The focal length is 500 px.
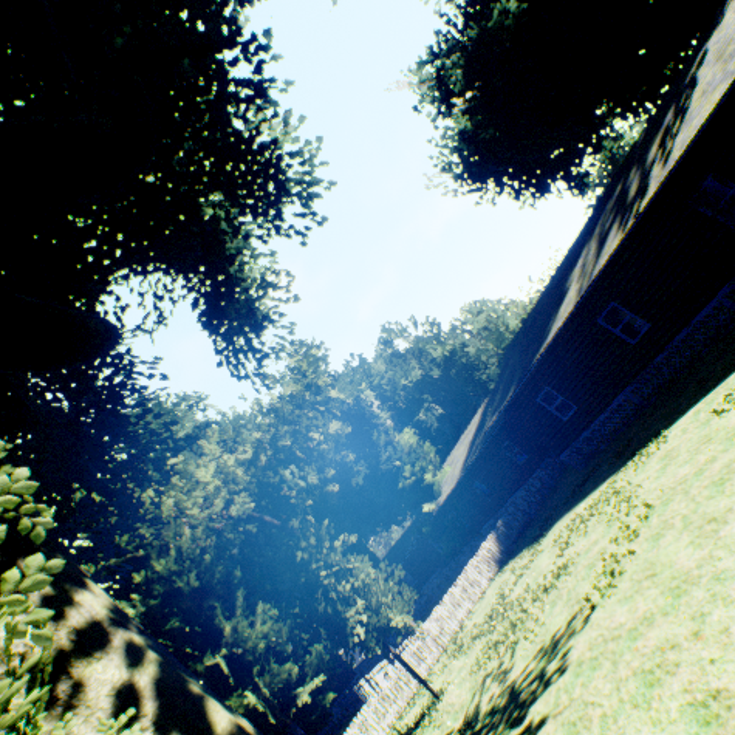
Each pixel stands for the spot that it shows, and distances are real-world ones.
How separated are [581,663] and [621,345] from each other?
45.9ft

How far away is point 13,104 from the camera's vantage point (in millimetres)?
18830

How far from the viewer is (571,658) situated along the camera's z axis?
8.45 m

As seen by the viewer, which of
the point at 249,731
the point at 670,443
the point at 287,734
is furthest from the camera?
the point at 287,734

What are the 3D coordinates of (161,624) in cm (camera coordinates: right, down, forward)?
(-1272, 1598, 2978)

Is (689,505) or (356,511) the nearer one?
(689,505)

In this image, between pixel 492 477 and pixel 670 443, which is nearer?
pixel 670 443

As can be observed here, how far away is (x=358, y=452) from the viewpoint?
126 ft

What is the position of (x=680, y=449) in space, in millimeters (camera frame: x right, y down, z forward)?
(7459, 1999, 11758)

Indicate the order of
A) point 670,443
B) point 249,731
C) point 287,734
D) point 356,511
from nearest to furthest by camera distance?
1. point 249,731
2. point 670,443
3. point 287,734
4. point 356,511

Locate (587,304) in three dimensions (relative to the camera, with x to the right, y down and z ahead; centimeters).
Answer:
(845, -236, 1923)

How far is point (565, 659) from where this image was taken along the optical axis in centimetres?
867

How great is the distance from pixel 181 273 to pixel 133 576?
2138cm

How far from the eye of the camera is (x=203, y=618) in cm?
2978

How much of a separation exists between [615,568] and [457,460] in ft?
92.1

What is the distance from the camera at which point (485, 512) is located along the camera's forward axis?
35.5 meters

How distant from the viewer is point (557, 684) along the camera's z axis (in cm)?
816

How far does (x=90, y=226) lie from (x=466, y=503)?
97.5 ft

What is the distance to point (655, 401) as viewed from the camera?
1916 centimetres

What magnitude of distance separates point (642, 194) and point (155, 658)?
17.6 meters

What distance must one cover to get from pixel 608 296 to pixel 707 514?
12.3 metres

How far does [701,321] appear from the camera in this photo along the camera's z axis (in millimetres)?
17029

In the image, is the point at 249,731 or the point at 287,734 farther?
the point at 287,734
